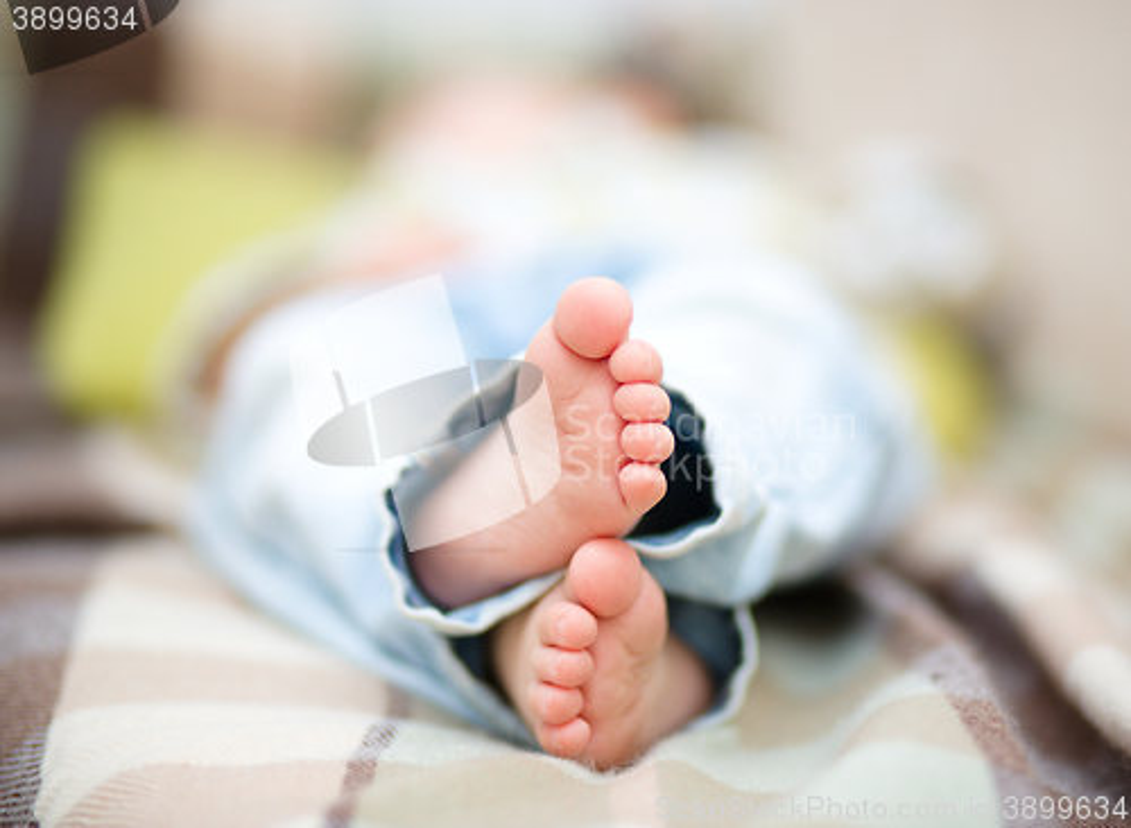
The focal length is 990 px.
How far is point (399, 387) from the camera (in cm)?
23.4
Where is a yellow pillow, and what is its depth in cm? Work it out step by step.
Position in the image: (159, 243)
Edges: (48, 381), (254, 139)
Size in pixels = sqrt((254 - 48)^2 + (381 - 139)^2) = 318 px
True size: about 16.0 cm
Distance = focal length * true size / size in pixels = 990 * 16.0 / 318 = 49.8 cm
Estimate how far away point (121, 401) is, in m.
0.471
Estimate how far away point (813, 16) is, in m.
0.643
